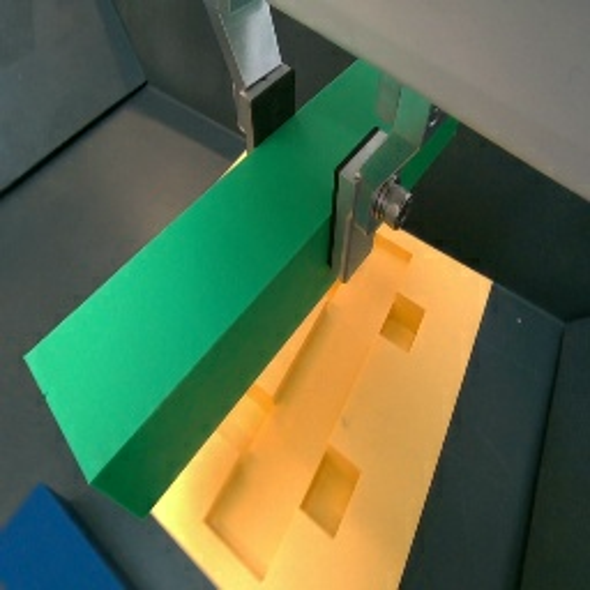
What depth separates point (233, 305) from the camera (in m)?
0.102

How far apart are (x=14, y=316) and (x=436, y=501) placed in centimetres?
36.8

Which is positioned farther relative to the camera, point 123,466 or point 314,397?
point 314,397

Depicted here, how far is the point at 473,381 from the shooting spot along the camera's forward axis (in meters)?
0.291

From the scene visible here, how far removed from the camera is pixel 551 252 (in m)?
0.292

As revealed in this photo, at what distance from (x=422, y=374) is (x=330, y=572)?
0.108 metres

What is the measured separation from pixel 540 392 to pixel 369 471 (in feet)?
0.576

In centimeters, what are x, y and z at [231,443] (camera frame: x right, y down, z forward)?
(-3.7, 7.4, 23.6)

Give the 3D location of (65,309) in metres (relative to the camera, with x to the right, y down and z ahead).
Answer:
(-0.202, 0.010, 0.323)

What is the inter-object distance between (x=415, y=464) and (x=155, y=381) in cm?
16.8

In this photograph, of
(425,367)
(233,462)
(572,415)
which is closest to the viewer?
(233,462)

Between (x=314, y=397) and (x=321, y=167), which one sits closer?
(x=321, y=167)

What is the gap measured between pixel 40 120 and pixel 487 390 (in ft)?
1.681

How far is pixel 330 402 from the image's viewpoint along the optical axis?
0.237 meters

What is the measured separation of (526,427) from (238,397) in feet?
0.836

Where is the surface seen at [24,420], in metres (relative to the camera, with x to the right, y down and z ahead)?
(-0.204, 0.073, 0.275)

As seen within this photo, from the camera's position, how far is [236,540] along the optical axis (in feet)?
0.655

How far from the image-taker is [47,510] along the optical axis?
0.695 feet

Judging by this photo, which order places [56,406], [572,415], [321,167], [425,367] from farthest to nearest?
[572,415]
[425,367]
[321,167]
[56,406]

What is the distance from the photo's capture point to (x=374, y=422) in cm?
22.0

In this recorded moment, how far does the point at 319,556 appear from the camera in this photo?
7.35 inches

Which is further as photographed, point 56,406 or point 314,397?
point 314,397

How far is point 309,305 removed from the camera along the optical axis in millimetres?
135
